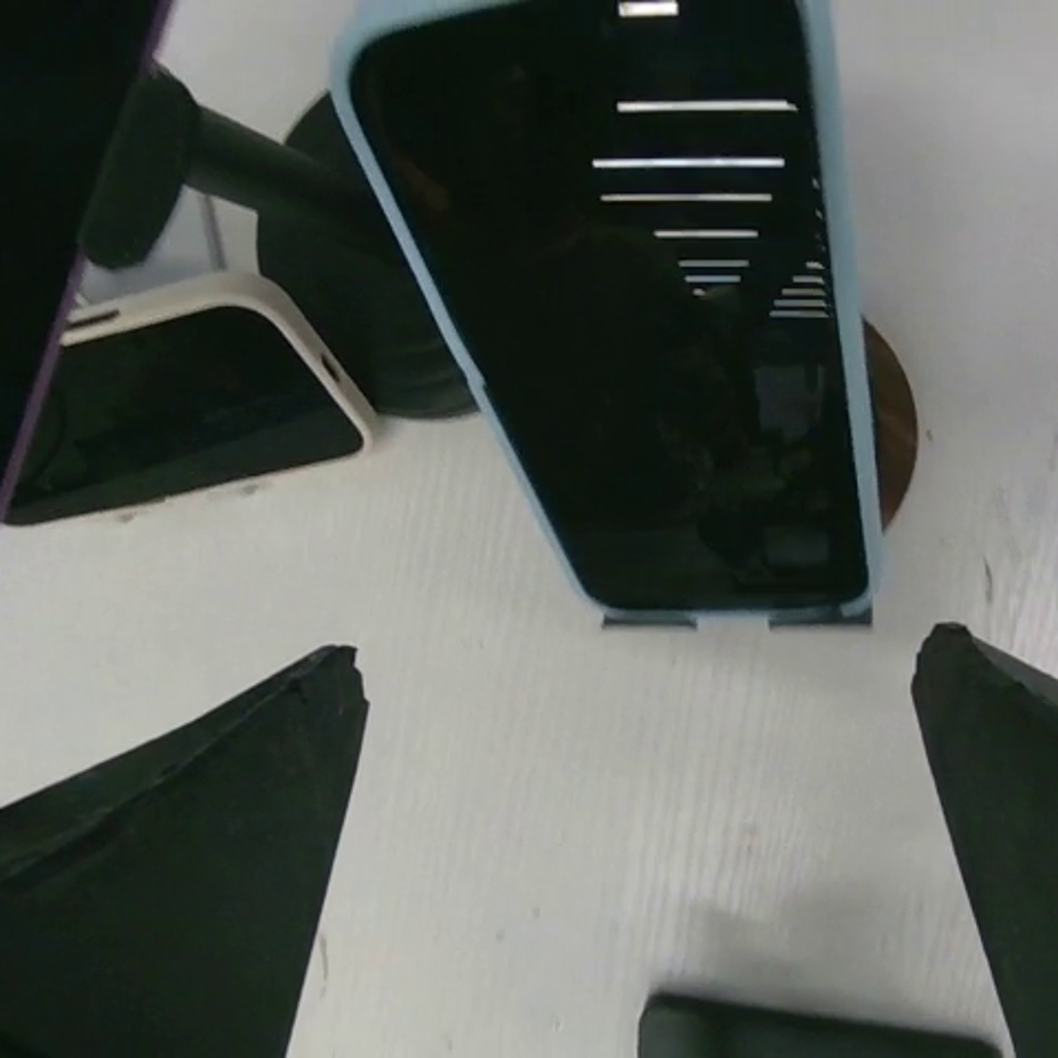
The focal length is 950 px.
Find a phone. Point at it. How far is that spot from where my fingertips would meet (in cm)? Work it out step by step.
Where the fingertips would meet: pixel (639, 652), depth ≈ 14.9 cm
Phone: pixel (596, 142), depth ≈ 14.6 cm
Ahead = object depth - fingertip depth = 14.6 - 14.9 = -0.3 cm
Right of the fingertips ≈ -0.7 cm
Down from the fingertips ≈ -7.9 cm
Distance = √(ahead² + right² + down²) = √((-0.3)² + (-0.7)² + (-7.9)²) = 7.9 cm
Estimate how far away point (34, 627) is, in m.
0.363
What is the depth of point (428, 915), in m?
0.333
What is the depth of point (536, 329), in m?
0.175
